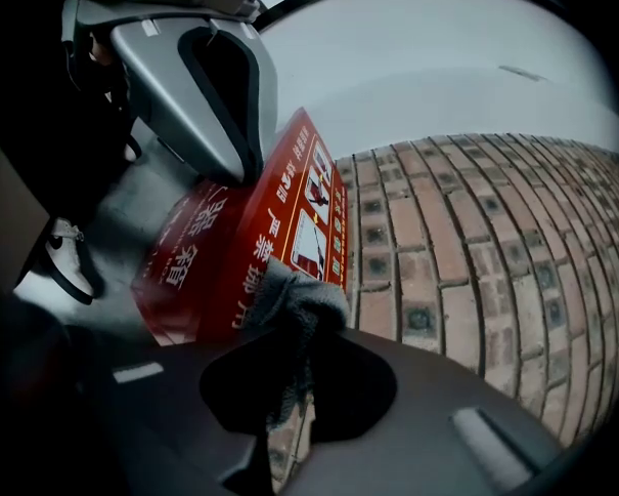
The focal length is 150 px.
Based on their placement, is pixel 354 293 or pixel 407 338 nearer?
pixel 407 338

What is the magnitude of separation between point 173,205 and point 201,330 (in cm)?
63.2

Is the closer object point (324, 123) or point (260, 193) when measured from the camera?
point (260, 193)

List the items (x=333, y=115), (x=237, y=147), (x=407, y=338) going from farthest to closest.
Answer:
(x=333, y=115)
(x=407, y=338)
(x=237, y=147)

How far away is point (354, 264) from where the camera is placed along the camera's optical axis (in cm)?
26.3

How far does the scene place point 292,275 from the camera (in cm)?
12.1

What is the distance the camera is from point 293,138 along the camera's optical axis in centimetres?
15.7

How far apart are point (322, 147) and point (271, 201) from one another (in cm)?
20.5

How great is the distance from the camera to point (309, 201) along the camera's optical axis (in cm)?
17.2

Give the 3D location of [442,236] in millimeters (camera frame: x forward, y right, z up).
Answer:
(211, 219, 19)

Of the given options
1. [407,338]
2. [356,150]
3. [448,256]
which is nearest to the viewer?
[407,338]

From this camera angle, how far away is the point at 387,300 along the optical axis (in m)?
0.210

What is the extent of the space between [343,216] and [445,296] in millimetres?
205

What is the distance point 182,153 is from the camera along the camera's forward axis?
54mm

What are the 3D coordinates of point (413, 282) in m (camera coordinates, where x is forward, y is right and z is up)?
(0.203, 0.154, -0.051)

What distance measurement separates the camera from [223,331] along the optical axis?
7.7 cm

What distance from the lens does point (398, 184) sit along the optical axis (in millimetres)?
301

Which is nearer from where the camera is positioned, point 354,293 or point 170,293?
point 170,293

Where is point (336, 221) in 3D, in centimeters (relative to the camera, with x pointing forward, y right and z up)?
(23.9, 4.2, 4.1)

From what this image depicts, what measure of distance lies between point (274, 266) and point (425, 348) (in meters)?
0.215

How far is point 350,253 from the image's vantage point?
0.277 meters

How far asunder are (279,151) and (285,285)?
123mm

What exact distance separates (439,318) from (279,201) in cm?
24.2
